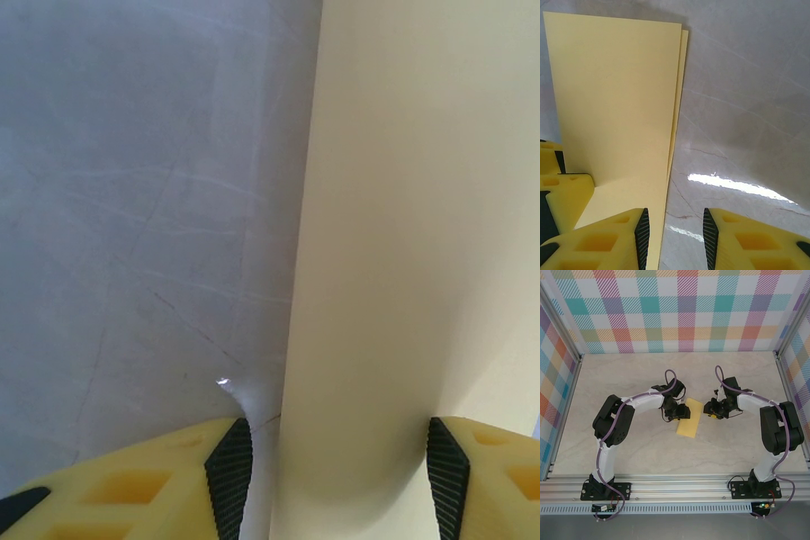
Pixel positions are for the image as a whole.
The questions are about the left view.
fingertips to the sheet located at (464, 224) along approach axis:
0.022 m
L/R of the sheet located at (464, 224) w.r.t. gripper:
Right
